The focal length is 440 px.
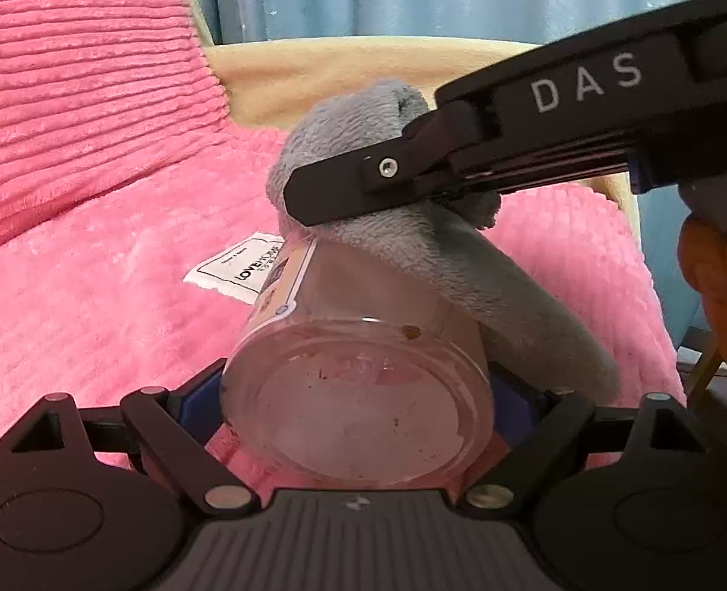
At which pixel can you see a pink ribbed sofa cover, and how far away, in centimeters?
(33, 292), 24.5 centimeters

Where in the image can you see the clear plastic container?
[360,393]

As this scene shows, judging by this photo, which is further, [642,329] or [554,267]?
[554,267]

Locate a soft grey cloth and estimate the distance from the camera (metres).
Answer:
(419, 244), 0.118 metres

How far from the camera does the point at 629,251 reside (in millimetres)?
346

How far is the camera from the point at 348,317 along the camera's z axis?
104 mm

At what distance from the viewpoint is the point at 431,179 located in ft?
0.358

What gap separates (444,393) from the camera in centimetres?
10.9

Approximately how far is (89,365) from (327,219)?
156mm

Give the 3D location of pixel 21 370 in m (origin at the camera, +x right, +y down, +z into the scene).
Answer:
(-0.182, 0.044, 0.181)

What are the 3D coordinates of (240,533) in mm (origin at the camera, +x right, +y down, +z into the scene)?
(-17, 33, 54)

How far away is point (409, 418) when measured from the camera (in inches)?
4.45

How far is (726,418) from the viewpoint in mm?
647

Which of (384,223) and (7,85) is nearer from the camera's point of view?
(384,223)

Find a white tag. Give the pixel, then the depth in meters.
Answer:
(235,274), 0.271 meters

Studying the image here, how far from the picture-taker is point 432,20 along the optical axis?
600 millimetres

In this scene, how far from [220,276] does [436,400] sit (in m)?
0.195

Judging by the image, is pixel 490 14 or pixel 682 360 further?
pixel 682 360

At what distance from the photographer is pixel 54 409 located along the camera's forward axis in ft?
0.262

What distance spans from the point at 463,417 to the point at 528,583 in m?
0.068

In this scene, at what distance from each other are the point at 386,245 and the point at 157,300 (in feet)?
0.579
